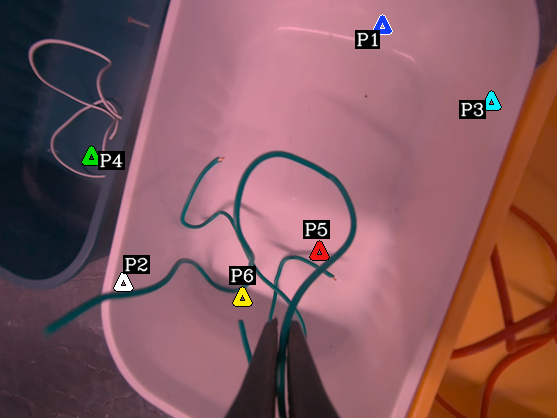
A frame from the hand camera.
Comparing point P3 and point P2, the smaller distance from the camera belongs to point P3.
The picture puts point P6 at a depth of 0.18 meters.
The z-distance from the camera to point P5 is 0.17 meters.
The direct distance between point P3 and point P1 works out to 0.08 meters.
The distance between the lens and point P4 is 0.20 meters.
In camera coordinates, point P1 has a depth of 0.14 meters.
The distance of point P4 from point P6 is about 0.17 meters.
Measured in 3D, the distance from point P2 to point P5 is 0.12 meters.
